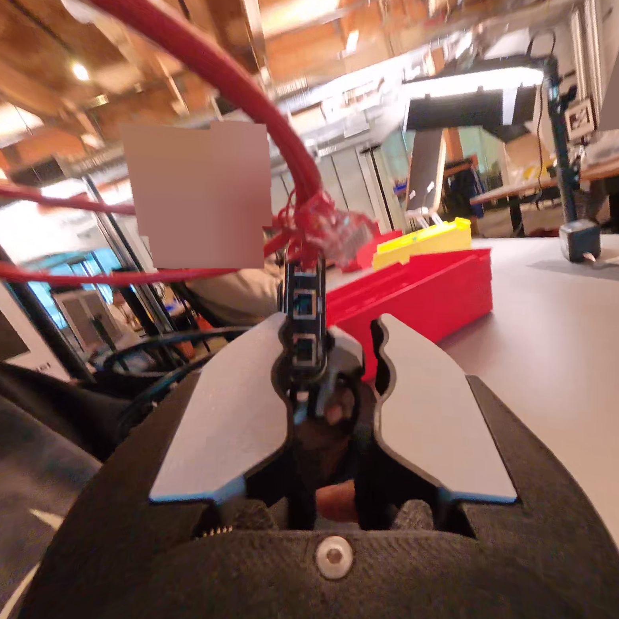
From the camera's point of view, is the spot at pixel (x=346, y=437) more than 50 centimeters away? no
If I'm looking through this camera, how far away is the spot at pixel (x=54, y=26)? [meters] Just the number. 3.352
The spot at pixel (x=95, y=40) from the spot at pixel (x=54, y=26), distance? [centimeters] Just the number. 35.4
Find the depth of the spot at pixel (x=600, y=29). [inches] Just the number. 165.3
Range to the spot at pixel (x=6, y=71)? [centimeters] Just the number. 351.7
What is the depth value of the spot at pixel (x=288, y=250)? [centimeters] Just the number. 14.9
